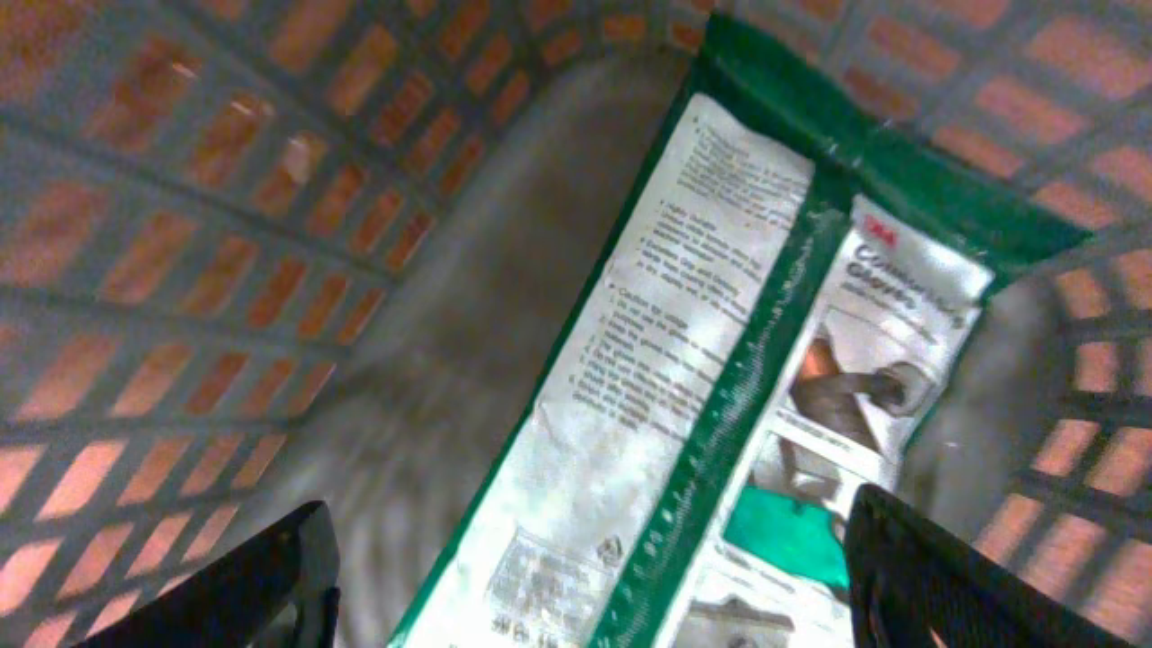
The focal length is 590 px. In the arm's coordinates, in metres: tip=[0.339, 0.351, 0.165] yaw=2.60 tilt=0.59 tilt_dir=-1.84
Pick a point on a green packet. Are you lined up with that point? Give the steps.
Green packet: pixel (814, 249)
Spot straight below the gripper: (624, 467)
Gap right in the picture ≈ 0.062 m
Gap up in the picture ≈ 0.071 m
Picture right, in the arm's axes = (cos(yaw), sin(yaw)) = (cos(2.60), sin(2.60)) = (-0.857, 0.516)
Picture up, in the arm's axes = (-sin(yaw), cos(yaw)) = (-0.516, -0.857)
Move = gap right × picture right + gap up × picture up = 0.062 × (-0.857, 0.516) + 0.071 × (-0.516, -0.857) = (-0.090, -0.029) m
New position = tip + move = (0.339, 0.351) + (-0.090, -0.029) = (0.249, 0.322) m
Length of the move = √((-0.090)² + (-0.029)²) = 0.095 m
Lined up (within 0.02 m)? 0.095 ≥ 0.02, so no
